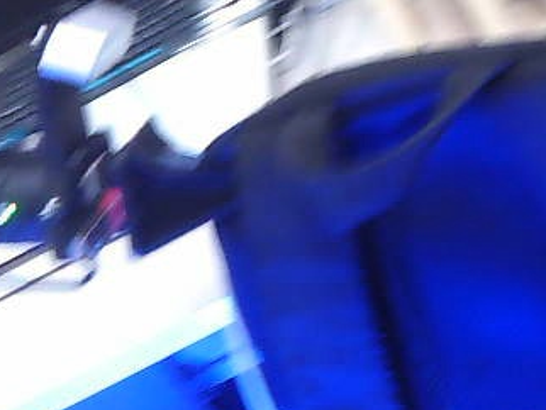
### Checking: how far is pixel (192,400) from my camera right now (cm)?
About 149 cm.

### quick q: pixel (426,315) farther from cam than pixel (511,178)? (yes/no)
Yes.

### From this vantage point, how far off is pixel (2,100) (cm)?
It's roughly 97 cm from the lens.

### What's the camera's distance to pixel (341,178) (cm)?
That's 35 cm.

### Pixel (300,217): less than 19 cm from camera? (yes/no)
No.

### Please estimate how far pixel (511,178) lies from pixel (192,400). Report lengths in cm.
That's roughly 123 cm.

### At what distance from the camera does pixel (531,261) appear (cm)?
The depth is 36 cm.

